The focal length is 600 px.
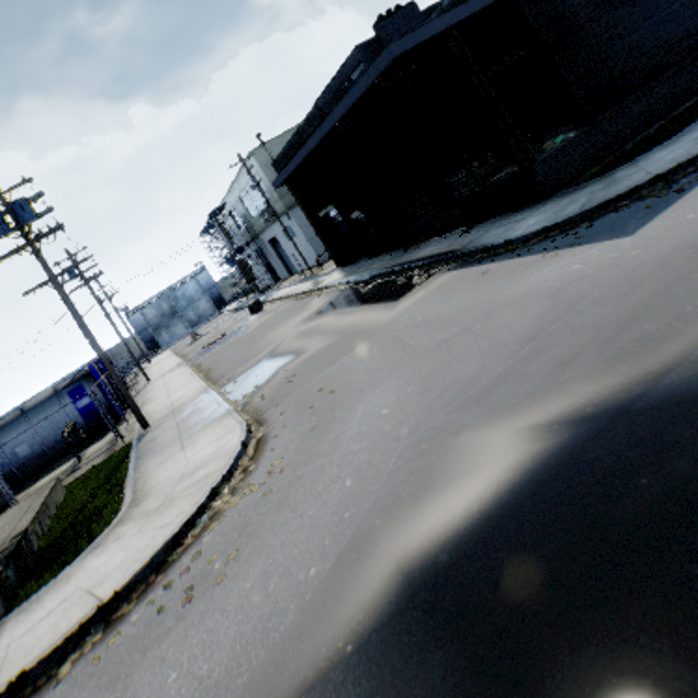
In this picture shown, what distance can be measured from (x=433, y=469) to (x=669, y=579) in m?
3.11

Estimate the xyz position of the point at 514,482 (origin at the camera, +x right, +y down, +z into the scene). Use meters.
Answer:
(1.50, 1.18, 6.02)

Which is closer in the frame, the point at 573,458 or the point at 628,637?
the point at 628,637

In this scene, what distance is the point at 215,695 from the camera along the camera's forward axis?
18.7ft

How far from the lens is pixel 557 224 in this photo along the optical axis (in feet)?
44.9

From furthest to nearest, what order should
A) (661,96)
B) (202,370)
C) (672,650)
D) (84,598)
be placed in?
1. (202,370)
2. (661,96)
3. (84,598)
4. (672,650)

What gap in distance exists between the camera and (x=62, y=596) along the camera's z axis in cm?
971

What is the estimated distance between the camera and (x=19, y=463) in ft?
86.0

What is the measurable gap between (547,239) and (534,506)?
366 inches

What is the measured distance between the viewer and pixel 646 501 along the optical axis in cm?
487

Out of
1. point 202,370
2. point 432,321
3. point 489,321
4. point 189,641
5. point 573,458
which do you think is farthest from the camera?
point 202,370

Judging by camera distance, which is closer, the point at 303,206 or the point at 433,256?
the point at 433,256

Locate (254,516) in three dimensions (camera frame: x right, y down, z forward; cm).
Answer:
(-137, 228, 882)

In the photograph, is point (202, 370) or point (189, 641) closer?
point (189, 641)

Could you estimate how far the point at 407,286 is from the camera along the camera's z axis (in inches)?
711

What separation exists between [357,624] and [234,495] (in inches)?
195

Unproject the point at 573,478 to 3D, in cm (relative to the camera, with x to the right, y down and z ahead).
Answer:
(189, 105, 558)

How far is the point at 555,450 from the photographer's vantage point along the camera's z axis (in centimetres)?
611

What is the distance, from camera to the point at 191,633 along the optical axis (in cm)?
689

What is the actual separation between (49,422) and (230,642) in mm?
23578

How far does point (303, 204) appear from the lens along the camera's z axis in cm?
3256

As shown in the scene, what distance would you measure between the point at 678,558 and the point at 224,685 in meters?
3.87

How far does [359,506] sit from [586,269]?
5.75m
